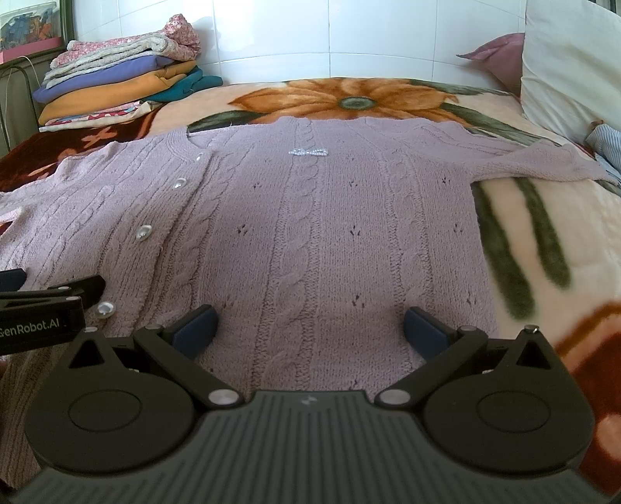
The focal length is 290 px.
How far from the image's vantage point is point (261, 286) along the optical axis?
0.152 m

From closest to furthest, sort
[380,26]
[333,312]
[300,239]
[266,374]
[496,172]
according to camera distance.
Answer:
[266,374] → [333,312] → [300,239] → [496,172] → [380,26]

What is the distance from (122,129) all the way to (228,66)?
39.8cm

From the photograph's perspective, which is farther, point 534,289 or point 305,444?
point 534,289

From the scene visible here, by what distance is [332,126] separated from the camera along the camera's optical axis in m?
0.339

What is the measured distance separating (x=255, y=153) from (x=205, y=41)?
2.307 feet

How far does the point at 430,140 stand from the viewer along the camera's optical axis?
11.01 inches

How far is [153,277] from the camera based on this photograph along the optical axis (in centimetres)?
15.5

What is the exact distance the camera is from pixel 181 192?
21.5 cm

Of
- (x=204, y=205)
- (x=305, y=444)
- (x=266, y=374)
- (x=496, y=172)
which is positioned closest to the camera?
(x=305, y=444)

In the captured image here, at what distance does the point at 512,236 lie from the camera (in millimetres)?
182

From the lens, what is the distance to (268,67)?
29.43 inches

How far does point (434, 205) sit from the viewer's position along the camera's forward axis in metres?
0.193

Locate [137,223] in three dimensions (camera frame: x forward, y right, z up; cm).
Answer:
(18.9, -12.9, 1.5)

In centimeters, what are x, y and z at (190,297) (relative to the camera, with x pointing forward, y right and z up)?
(14.9, -6.6, -2.9)

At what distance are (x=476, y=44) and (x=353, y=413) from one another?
1055 millimetres

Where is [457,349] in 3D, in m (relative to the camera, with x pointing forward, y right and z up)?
(0.072, 0.042, -0.030)

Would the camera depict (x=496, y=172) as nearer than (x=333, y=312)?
No

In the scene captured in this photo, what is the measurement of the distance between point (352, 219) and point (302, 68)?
2.505 ft

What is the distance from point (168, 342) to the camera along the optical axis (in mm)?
86

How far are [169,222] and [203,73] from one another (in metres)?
0.787

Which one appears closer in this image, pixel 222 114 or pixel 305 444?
pixel 305 444

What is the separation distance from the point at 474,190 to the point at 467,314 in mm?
126
